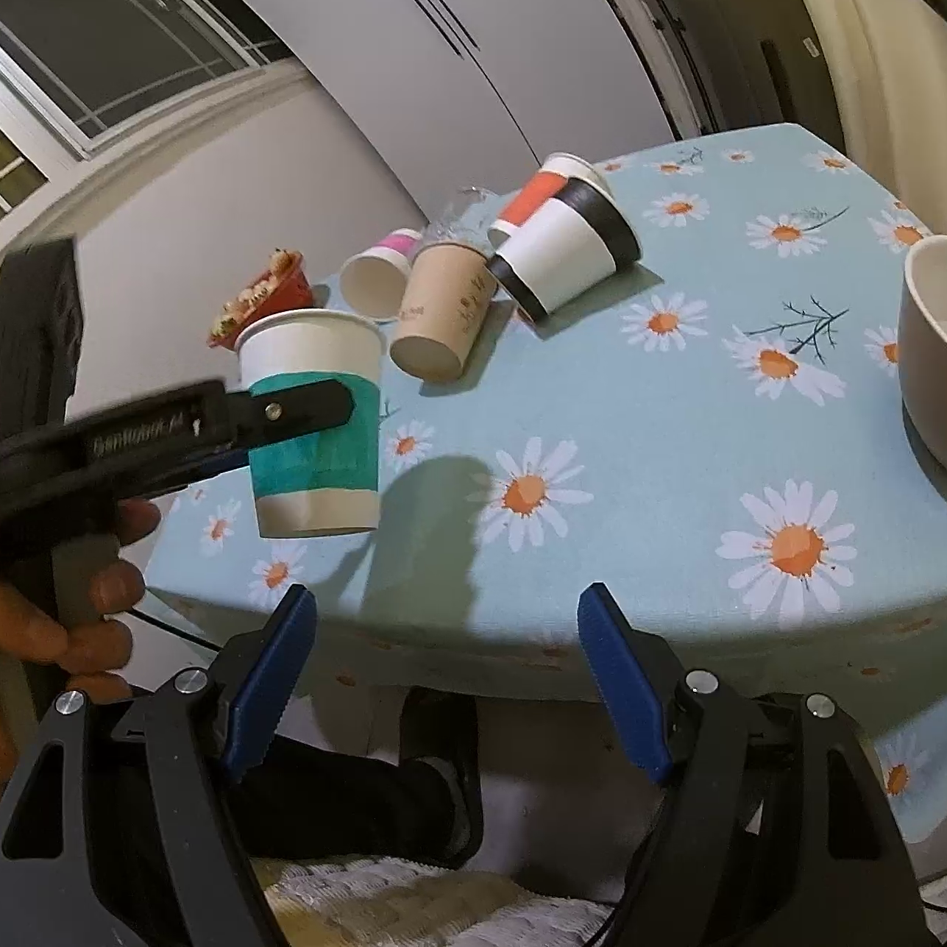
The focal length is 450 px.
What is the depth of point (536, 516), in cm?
21.4
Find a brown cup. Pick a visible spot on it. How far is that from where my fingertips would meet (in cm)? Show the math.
Where the fingertips would meet: pixel (446, 604), depth ≈ 12.9 cm
Brown cup: pixel (450, 284), depth ≈ 28.6 cm
Forward = object depth − fingertip depth = 28.6 − 12.9 = 15.7 cm
Right of the fingertips ≈ 0.4 cm
Down from the fingertips ≈ -16.8 cm
Distance = √(forward² + right² + down²) = √(15.7² + 0.4² + (-16.8)²) = 23.0 cm
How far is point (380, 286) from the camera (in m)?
0.39
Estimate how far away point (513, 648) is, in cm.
19.7
